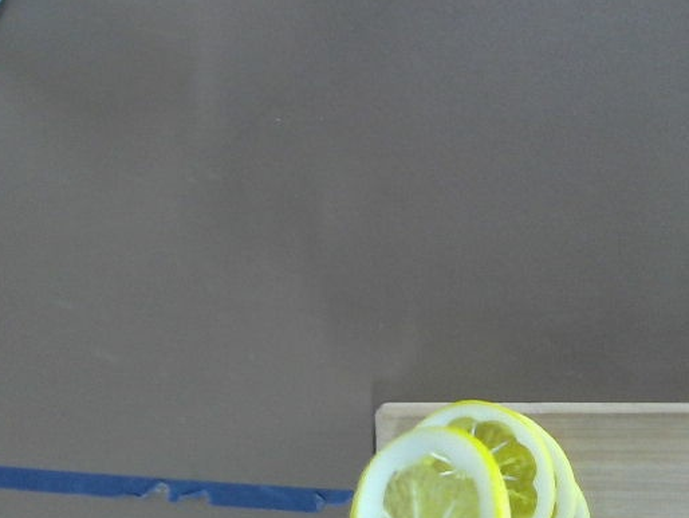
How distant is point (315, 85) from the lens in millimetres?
291

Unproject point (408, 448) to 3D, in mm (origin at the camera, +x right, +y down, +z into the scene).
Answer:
(16, 47, 156)

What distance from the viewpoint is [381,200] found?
0.920ft

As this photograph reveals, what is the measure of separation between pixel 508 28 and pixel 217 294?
0.18 m

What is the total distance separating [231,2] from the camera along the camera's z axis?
303 mm

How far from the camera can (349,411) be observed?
27.6cm

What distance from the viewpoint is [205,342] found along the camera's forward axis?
292mm

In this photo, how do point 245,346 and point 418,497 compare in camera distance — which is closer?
point 418,497

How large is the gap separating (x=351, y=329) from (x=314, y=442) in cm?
5.2

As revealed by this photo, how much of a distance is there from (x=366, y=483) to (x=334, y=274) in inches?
5.42

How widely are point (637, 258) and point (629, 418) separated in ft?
0.21

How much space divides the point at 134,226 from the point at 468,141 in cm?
16.4

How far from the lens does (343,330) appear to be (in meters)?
0.28

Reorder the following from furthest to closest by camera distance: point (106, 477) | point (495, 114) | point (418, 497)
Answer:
1. point (106, 477)
2. point (495, 114)
3. point (418, 497)

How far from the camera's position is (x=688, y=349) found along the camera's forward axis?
0.817 feet

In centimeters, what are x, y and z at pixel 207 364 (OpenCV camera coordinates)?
(-6.3, 4.8, 29.1)

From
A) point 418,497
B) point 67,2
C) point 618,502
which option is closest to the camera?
point 418,497

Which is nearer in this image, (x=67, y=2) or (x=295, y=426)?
(x=295, y=426)

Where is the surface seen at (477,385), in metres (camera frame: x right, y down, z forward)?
(0.057, 0.054, 0.265)

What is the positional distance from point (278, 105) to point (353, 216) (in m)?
0.07

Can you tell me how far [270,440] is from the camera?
0.28 metres

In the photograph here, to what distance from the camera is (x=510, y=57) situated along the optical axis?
0.27 meters

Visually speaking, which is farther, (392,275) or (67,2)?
(67,2)
